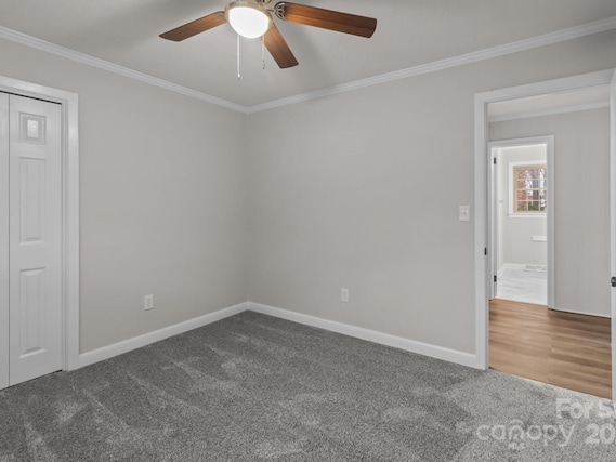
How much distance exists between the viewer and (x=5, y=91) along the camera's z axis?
2531 millimetres

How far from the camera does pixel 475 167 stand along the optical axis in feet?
8.95

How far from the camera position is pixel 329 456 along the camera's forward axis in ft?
5.93

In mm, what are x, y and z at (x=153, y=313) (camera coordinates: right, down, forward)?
(-1448, 772, 3434)

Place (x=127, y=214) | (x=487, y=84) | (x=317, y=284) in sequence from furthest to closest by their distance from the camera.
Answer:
1. (x=317, y=284)
2. (x=127, y=214)
3. (x=487, y=84)

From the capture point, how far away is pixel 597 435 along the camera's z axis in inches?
75.9

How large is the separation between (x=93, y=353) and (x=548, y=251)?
4.93m

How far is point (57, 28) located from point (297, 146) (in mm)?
2140

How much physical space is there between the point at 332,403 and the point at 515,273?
5.98 m

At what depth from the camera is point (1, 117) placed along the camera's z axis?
2.51 meters

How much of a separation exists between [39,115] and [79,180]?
0.51 m

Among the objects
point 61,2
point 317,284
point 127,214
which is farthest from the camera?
point 317,284

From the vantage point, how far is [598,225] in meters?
4.00

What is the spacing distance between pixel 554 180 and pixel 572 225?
22.8 inches

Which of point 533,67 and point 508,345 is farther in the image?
point 508,345

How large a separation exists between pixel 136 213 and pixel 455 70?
2957 millimetres

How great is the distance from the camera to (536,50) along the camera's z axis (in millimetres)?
2480

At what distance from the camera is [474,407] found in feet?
7.25

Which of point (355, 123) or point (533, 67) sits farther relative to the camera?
point (355, 123)

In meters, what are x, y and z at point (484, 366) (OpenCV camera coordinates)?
(1.36, 1.04, 2.72)

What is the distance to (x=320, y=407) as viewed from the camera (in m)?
2.25

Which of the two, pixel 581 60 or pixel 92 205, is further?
pixel 92 205

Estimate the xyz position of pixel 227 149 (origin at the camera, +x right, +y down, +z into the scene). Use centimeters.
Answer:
(-90, -92, 409)
